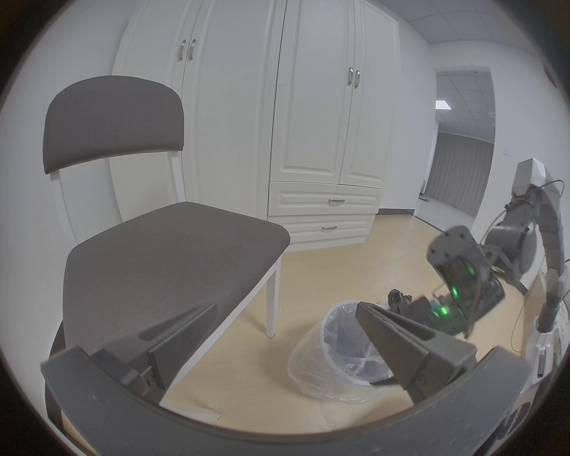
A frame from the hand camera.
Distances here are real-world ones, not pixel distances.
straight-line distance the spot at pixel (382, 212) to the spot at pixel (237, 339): 2132 mm
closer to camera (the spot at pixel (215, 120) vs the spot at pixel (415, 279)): the spot at pixel (215, 120)
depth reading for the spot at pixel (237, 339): 462 mm
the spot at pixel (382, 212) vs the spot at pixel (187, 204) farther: the spot at pixel (382, 212)
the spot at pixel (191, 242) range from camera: 231 mm
